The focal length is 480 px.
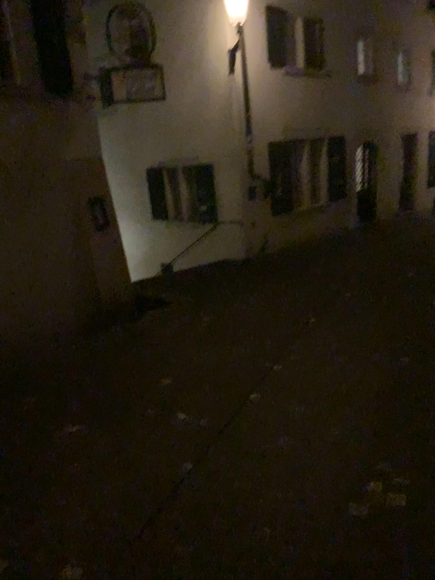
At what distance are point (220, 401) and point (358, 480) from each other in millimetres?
1478

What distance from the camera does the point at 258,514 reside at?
2.41 metres

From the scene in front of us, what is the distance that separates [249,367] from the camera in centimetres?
468

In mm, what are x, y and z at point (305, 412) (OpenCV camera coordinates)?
(663, 955, 3582)

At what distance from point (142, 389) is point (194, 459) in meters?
1.26

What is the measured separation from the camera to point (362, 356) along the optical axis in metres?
4.71

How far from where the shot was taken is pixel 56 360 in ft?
16.0

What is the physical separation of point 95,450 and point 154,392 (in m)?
1.02

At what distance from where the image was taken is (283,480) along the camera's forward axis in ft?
8.82

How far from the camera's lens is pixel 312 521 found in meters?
2.32

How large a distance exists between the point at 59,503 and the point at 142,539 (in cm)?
57

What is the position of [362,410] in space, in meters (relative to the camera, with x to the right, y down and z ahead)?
(1.07, 0.92, 3.53)

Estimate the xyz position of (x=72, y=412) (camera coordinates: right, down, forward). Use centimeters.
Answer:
(-111, 99, 371)

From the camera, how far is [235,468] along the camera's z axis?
2855mm

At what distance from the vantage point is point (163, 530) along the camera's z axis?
2346mm

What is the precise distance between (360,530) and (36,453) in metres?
2.02

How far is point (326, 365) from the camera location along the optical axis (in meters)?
4.58
